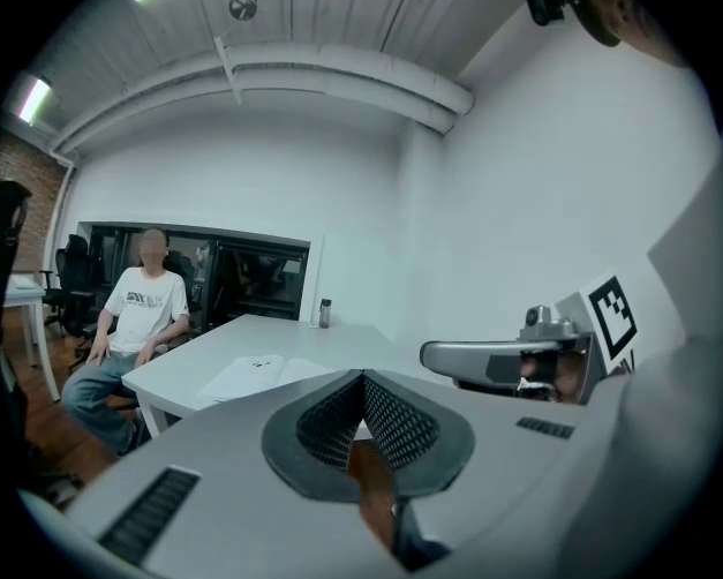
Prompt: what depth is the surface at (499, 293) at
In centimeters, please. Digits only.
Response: 64.5

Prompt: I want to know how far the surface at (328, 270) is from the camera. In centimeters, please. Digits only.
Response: 131.1

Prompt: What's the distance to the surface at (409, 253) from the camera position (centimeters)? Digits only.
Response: 104.6

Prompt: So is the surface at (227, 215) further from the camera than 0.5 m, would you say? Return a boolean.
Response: True

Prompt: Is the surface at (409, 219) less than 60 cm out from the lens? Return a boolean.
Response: False

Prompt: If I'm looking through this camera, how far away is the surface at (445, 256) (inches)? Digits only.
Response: 40.2

